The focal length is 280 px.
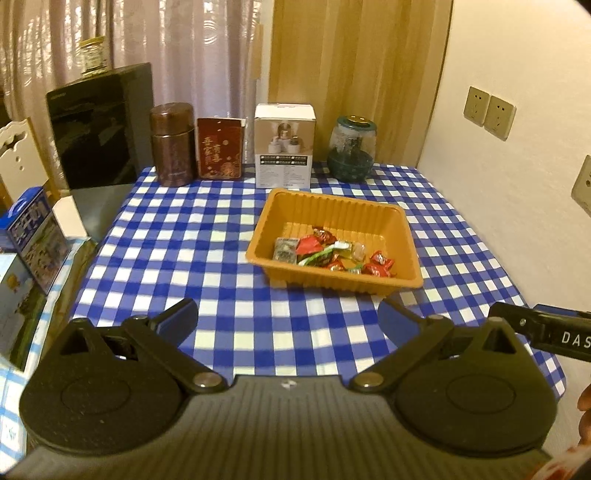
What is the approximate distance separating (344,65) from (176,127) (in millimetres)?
457

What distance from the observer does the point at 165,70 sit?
1.22 meters

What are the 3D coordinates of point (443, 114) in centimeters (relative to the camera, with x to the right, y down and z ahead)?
(47.2, -36.2, 68.2)

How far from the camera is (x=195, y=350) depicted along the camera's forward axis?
13.50 inches

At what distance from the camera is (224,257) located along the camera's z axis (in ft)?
1.60

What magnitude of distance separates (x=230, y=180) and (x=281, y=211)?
0.684ft

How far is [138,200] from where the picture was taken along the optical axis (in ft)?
1.96

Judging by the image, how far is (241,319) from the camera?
394mm

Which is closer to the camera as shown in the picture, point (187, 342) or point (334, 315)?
point (187, 342)

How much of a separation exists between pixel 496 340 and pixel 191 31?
166.7 centimetres

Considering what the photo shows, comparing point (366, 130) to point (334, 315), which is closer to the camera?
point (334, 315)

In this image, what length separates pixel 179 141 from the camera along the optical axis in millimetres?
593

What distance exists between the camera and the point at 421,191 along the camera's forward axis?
0.73m

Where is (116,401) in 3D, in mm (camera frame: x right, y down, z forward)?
(-39, 38, 44)

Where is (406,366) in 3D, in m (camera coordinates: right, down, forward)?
(0.032, 0.036, 0.064)

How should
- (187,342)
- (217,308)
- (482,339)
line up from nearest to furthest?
1. (482,339)
2. (187,342)
3. (217,308)

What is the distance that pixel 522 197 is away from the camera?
436 millimetres

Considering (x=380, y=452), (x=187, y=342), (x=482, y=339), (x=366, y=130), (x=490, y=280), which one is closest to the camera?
(x=380, y=452)

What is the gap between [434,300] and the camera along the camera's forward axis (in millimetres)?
436

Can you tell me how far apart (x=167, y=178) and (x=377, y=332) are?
0.58 meters

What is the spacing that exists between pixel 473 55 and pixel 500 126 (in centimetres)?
22.3

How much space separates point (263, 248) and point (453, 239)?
1.483 feet
